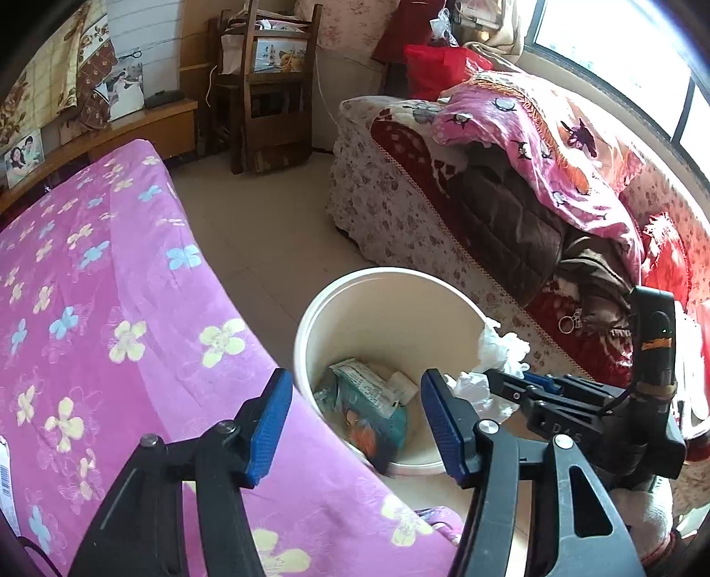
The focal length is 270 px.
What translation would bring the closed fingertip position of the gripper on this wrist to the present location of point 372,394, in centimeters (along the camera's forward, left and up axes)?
(30.0, -3.0, -11.2)

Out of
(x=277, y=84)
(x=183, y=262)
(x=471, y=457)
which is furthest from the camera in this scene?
(x=277, y=84)

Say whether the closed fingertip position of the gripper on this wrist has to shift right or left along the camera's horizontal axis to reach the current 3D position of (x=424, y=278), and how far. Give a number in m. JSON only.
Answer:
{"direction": "right", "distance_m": 0.098}

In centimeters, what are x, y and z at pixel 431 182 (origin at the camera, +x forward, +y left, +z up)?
(53.0, -16.7, 26.4)

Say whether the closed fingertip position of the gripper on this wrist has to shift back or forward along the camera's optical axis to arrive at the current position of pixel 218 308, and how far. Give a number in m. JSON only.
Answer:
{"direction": "forward", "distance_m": 0.058}

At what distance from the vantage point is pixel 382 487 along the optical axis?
13.8cm

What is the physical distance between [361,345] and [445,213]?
1.056 feet

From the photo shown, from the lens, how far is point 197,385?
14.9cm

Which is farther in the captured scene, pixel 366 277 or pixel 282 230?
pixel 282 230

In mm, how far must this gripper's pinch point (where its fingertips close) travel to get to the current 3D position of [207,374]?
99

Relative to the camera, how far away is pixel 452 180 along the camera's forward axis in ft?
1.573

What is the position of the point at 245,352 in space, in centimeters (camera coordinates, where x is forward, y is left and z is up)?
(17.2, 7.4, -3.2)

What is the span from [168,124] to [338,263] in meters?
1.028

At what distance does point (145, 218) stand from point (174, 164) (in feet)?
4.466

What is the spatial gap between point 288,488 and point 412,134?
2.067 feet

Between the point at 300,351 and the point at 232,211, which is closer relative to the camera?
the point at 300,351

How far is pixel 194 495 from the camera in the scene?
0.354 feet

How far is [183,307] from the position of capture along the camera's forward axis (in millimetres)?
181

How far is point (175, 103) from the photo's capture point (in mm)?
807

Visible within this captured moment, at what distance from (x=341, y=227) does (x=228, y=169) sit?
2.546ft

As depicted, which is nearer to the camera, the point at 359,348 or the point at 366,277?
the point at 366,277

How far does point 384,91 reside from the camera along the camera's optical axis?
3.643 feet

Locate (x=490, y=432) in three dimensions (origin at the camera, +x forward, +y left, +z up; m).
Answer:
(0.071, -0.042, -0.040)

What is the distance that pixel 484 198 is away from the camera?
1.421 feet

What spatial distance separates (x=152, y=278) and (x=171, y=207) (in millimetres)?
121

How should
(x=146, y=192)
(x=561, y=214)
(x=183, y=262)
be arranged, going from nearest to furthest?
(x=183, y=262), (x=146, y=192), (x=561, y=214)

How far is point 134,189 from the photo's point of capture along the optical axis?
0.268m
